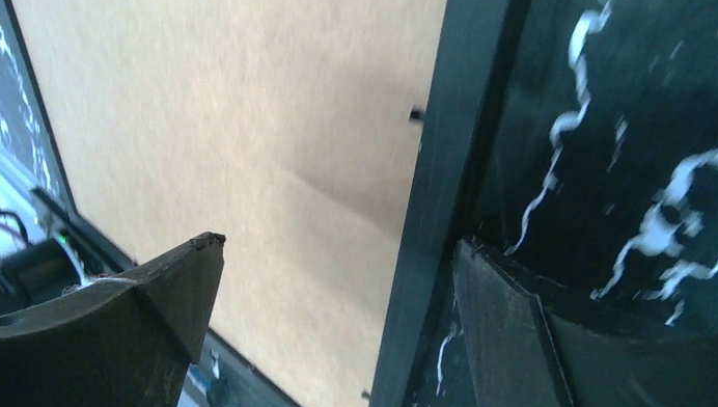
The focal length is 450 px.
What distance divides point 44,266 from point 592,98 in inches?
18.98

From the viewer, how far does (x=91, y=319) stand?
7.8 centimetres

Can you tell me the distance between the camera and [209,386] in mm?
364

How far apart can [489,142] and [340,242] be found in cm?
8.2

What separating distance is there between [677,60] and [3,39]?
0.450 metres

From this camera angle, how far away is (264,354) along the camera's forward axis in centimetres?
29.4

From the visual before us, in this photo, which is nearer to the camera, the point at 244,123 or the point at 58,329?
the point at 58,329

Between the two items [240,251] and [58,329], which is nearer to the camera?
[58,329]

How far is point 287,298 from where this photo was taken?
24.1 cm

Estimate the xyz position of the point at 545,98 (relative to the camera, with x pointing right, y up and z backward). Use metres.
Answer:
(0.049, 0.028, -0.116)

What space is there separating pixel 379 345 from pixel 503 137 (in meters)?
0.120

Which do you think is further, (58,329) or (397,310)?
(397,310)

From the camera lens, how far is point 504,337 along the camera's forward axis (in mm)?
100

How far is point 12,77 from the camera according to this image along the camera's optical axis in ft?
1.238

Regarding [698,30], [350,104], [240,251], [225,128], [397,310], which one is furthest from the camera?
[240,251]

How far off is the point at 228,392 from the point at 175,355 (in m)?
0.281

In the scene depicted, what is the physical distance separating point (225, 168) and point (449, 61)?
0.137 m

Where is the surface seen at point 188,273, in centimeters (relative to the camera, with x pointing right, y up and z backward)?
(-4.5, -1.8, -11.9)

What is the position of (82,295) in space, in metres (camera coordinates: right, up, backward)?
(-0.057, -0.019, -0.092)

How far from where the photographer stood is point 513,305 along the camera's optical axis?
0.307ft

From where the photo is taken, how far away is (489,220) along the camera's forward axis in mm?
143

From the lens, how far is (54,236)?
0.446 metres

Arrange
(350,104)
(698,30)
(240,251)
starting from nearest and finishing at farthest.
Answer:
1. (698,30)
2. (350,104)
3. (240,251)
